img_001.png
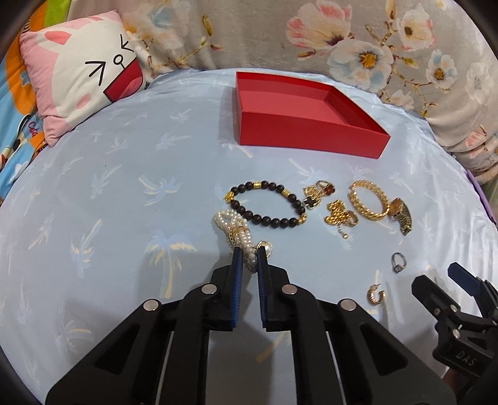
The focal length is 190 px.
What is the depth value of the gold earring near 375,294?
125 mm
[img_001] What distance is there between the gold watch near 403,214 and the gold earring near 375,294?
114 mm
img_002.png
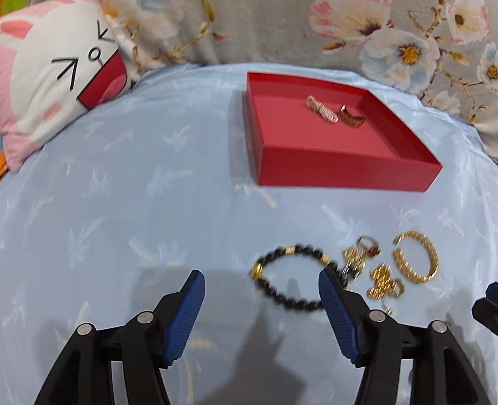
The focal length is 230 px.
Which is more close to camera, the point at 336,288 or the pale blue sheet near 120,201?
the point at 336,288
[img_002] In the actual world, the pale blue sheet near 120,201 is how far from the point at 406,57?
646 mm
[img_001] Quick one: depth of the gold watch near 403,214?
177 mm
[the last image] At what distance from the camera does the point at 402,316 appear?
136 mm
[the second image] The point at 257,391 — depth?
103 mm
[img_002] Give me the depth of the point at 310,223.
198 mm
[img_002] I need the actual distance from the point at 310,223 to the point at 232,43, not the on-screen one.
454 mm
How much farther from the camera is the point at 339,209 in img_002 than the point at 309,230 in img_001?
47 mm
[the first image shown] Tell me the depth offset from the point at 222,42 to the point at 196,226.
-240 mm
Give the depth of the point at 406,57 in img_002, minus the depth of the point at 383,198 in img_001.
170 mm
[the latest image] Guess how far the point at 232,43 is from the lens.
425 mm
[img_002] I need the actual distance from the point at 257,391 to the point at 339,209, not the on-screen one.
177 mm
